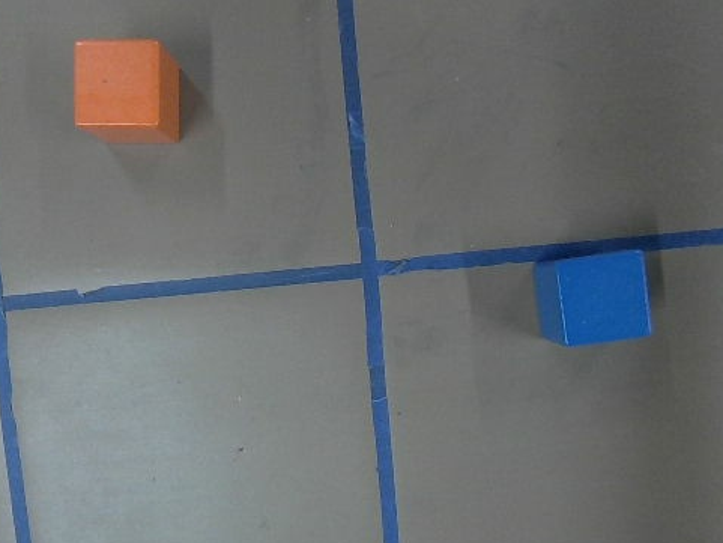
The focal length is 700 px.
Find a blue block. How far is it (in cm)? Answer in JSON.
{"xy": [592, 298], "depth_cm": 39.3}
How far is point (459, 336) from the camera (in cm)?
44.7
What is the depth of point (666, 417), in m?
0.444
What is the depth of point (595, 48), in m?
0.429
